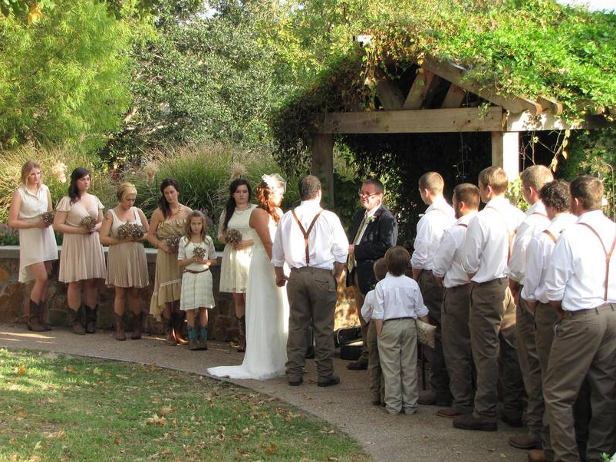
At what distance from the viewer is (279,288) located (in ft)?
29.0

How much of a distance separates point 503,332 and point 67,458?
342 centimetres

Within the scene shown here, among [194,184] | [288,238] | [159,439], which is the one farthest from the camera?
[194,184]

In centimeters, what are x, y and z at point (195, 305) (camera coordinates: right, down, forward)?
(-128, 85, 980)

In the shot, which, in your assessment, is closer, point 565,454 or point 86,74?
point 565,454

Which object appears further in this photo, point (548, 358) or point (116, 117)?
point (116, 117)

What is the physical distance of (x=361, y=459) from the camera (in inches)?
239

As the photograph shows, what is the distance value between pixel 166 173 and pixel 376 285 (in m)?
8.58

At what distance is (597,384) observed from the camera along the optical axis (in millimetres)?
5415

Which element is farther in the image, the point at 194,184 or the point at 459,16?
the point at 194,184

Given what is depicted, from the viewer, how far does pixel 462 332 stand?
700cm

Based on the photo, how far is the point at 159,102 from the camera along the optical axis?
25.8 meters

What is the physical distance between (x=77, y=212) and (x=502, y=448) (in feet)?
20.7

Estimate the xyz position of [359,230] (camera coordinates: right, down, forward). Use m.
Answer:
(0.52, 0.00, 8.71)

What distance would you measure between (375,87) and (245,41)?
17.4 metres

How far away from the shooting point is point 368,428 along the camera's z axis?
22.5 ft

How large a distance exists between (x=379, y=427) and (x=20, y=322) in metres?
6.44

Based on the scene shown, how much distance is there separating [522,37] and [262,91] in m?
17.5

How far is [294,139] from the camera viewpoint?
11426mm

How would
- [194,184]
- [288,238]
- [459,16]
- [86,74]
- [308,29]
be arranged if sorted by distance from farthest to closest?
[308,29] > [86,74] > [194,184] > [459,16] > [288,238]

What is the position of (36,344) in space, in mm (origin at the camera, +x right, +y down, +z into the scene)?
(-3193, 1331, 10184)

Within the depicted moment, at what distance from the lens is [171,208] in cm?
1015

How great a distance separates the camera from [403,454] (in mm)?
6175
